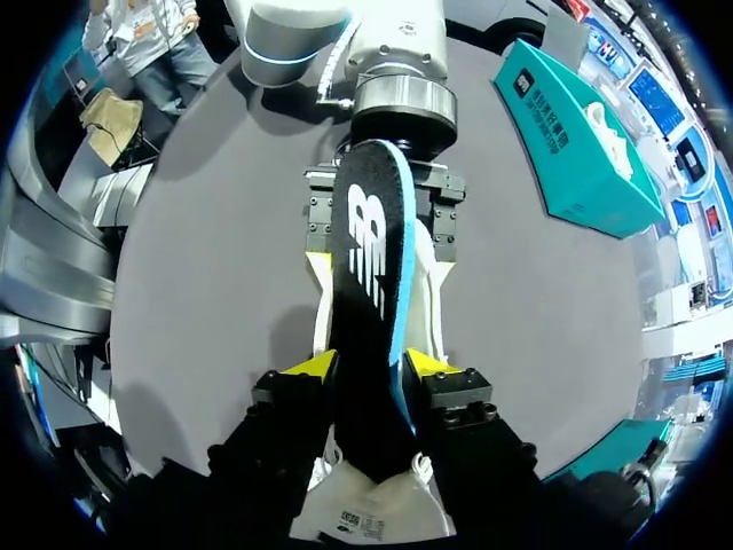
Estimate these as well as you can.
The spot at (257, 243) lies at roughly 0.232 m from the camera.
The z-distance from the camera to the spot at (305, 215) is 0.246 m.
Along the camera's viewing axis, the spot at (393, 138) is 0.134 m out.
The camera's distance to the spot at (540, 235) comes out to 0.277 m.
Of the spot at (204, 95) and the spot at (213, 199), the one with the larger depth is the spot at (204, 95).
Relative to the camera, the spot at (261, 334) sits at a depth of 0.209 m.
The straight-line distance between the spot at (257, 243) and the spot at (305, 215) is 0.059 m.
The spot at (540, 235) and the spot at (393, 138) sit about 0.265 m from each other.
